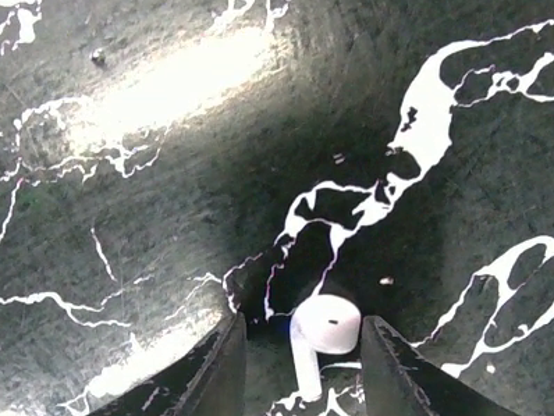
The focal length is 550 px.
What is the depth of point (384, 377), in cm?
10.2
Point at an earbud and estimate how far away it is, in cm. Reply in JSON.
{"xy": [326, 320], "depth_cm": 14.5}
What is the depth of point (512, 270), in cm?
14.7
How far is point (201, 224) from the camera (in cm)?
14.8
